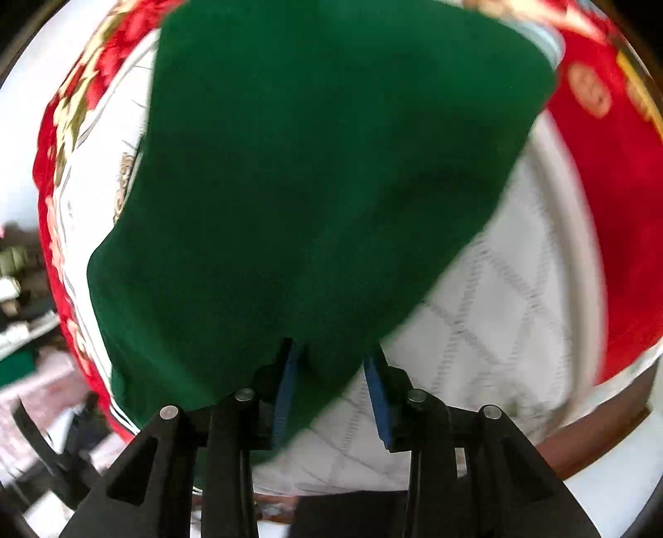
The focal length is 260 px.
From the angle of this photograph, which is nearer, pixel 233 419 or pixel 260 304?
pixel 233 419

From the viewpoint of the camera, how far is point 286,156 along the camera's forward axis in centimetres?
12.5

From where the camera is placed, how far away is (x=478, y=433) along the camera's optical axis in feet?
0.20

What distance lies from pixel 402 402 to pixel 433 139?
11.9 cm

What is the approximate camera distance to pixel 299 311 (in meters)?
0.13

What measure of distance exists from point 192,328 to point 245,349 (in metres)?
0.04

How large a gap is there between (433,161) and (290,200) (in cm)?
7.6

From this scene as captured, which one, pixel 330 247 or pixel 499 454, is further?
pixel 330 247

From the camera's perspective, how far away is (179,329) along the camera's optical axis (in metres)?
0.15

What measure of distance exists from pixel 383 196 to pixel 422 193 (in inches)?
0.75

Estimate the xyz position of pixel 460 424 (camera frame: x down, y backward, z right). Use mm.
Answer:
(49, -67, 45)

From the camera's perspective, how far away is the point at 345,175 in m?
0.12

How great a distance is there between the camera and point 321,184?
0.414 ft

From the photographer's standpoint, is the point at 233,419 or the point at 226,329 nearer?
the point at 233,419

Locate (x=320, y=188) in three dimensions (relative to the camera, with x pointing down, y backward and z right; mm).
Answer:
(-46, -126, -4)

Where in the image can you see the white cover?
(497,331)

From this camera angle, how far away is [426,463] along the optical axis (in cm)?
5.0

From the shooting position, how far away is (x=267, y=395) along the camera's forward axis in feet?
0.28
